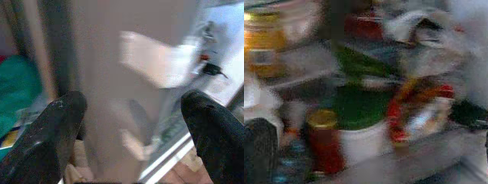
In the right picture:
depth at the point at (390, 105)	496 mm
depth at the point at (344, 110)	473 mm
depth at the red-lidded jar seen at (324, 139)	450 mm
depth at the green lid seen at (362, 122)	473 mm
